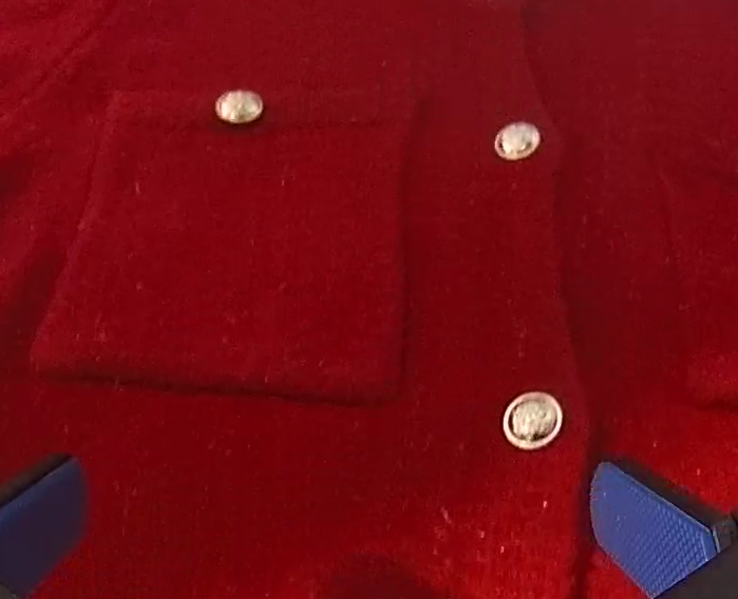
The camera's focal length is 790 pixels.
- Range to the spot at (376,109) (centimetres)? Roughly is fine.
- 31 cm
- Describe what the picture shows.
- A close-up of a red knit garment with a patch pocket and shiny metallic buttons, with two blue gripper fingertips at the lower edges.
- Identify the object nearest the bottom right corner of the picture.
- It is a blue, textured gripper fingertip with a dark mount.
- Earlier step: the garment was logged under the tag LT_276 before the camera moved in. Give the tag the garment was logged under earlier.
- The garment was logged under the tag LT_276.
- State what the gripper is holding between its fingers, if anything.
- Nothing visible between the fingers
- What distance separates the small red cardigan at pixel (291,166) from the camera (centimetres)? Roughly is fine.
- 29 cm
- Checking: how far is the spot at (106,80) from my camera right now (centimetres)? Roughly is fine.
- 31 cm
